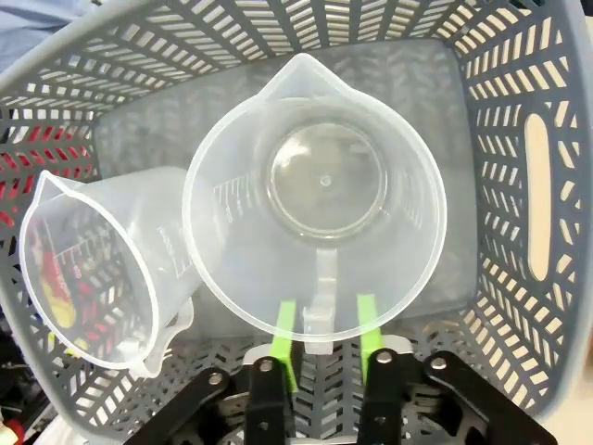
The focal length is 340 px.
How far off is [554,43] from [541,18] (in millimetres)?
13

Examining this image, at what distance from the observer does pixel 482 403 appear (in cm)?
7.7

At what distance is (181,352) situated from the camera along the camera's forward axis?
0.838 ft

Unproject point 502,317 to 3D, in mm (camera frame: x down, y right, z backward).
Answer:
(59, 134, -188)

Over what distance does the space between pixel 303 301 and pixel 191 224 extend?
6.1cm

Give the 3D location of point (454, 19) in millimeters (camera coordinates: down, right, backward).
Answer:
(-117, 88, -150)

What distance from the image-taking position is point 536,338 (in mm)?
145

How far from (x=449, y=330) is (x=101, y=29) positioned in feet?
0.880

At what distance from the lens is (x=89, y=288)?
183mm

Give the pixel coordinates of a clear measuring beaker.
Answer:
(316, 195)

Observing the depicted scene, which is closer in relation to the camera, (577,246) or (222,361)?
(577,246)

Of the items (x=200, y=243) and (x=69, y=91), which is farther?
(x=69, y=91)

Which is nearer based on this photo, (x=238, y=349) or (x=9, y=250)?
(x=9, y=250)

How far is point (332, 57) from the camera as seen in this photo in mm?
200

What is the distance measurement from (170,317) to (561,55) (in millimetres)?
211

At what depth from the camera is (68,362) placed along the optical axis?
179 mm

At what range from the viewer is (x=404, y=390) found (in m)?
0.087

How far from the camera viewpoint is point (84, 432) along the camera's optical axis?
16.4cm
